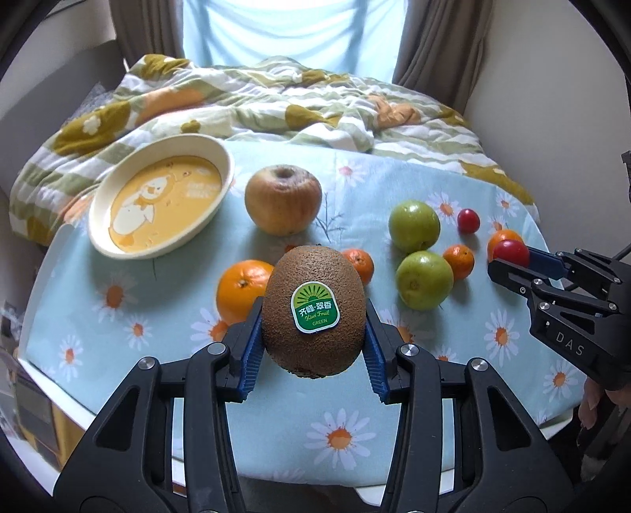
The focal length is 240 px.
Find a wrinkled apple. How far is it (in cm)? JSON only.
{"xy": [283, 199], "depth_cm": 19.8}
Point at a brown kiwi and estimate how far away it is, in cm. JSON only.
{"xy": [314, 312], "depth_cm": 9.1}
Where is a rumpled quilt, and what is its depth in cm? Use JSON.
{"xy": [276, 103], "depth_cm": 67.9}
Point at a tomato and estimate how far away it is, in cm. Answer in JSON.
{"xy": [512, 253], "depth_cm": 14.1}
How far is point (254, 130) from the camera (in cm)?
66.5
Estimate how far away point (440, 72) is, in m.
0.984
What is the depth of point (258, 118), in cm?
65.7
